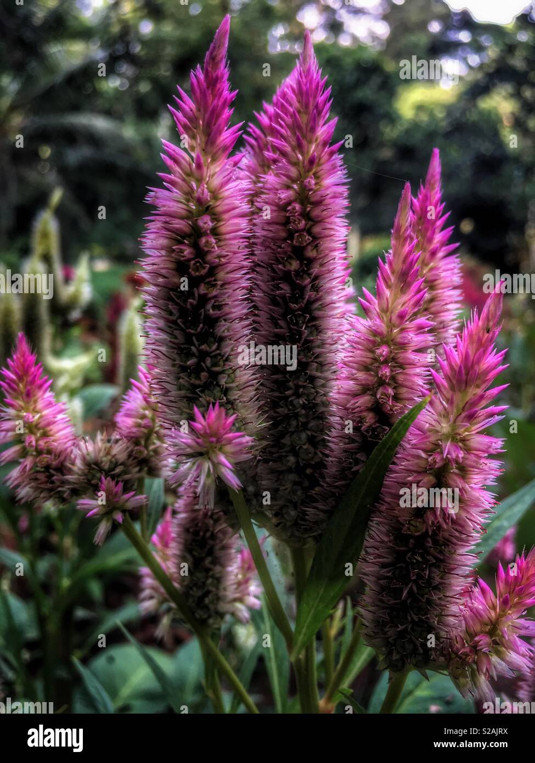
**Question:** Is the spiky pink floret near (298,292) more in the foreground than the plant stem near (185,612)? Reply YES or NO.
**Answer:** YES

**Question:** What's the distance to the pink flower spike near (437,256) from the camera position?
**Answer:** 7.6 inches

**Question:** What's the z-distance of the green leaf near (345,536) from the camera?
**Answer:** 7.0 inches

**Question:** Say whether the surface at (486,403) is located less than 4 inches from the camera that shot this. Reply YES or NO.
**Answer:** NO

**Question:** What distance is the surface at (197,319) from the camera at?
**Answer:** 6.6 inches

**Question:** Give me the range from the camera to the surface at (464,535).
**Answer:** 6.6 inches

